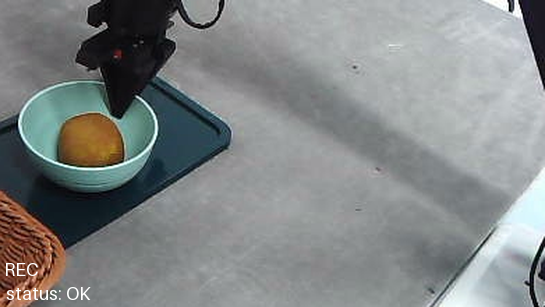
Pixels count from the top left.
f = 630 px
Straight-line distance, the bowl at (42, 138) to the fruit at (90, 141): 0.06 m.
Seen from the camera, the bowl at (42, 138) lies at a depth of 0.59 m.
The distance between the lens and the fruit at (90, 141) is 0.56 m.
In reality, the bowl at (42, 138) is 0.12 m wide.
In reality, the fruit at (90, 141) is 0.06 m wide.
